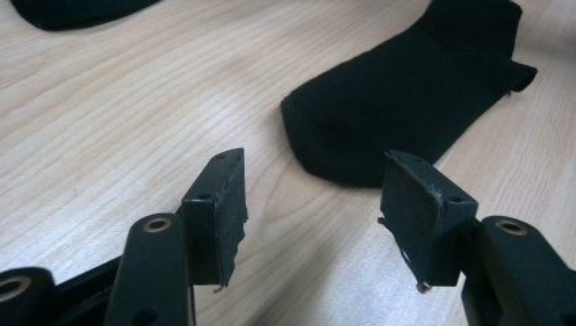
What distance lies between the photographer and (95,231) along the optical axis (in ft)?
0.36

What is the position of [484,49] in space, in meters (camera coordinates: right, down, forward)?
(0.151, -0.087, 0.225)

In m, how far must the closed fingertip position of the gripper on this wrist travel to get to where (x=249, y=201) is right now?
0.03

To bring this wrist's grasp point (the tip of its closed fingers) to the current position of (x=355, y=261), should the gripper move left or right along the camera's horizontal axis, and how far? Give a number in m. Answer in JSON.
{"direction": "right", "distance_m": 0.018}

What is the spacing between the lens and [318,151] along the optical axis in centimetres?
14.3

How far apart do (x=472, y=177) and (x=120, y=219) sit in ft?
0.56

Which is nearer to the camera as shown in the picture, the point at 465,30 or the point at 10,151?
the point at 10,151

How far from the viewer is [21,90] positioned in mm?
137

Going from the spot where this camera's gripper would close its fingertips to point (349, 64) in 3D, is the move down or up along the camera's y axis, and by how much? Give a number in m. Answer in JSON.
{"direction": "up", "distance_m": 0.070}

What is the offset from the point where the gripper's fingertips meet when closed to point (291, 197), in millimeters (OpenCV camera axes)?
(-8, 8, 19)

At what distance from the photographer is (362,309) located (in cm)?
11.2

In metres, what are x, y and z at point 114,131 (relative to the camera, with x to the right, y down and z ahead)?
(-0.080, -0.015, 0.135)

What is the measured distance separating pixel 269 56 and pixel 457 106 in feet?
0.40

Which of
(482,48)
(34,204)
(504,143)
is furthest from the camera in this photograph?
(482,48)

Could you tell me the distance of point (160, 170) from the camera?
12.8 centimetres

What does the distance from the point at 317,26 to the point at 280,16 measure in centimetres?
2.7

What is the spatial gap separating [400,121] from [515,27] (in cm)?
18.2

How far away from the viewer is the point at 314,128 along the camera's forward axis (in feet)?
0.50

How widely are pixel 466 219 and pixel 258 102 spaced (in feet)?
0.38

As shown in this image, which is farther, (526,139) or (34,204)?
(526,139)

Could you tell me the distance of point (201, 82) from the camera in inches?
6.31

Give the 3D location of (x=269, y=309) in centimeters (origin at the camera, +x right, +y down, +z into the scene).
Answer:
(-0.7, 5.3, 10.7)

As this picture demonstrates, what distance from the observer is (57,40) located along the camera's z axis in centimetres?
15.8

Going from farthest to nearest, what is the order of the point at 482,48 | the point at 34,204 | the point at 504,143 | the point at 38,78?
the point at 482,48 → the point at 504,143 → the point at 38,78 → the point at 34,204

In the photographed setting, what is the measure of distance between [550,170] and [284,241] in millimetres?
166

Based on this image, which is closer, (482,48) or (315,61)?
(315,61)

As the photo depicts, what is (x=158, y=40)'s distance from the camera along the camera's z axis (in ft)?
0.56
